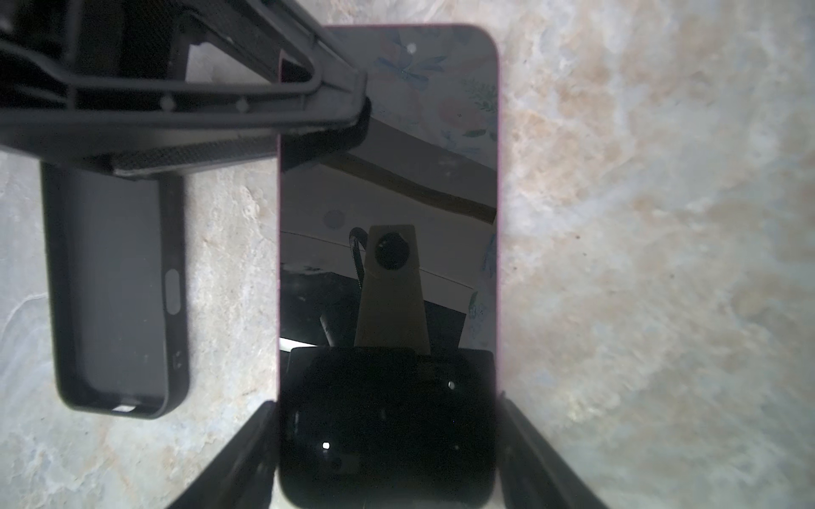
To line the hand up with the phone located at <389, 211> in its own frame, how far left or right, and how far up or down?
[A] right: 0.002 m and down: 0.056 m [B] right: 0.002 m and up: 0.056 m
B

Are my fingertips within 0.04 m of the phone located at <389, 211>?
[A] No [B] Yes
A

